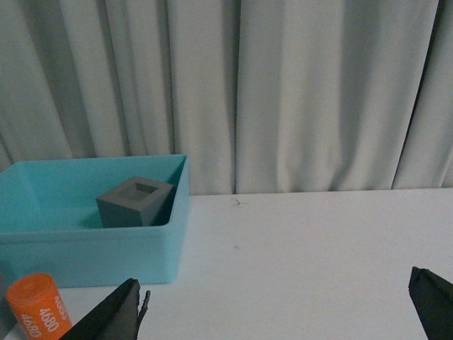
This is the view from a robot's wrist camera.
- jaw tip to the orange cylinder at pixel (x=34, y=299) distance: 33.7 centimetres
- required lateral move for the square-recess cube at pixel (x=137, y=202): left
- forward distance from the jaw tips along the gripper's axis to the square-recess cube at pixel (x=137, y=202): 36.0 centimetres
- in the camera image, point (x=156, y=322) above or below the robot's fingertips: below
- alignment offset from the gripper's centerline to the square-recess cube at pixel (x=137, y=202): 15.5 centimetres to the left / 17.7 centimetres down
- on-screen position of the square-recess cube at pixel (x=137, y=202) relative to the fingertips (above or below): above
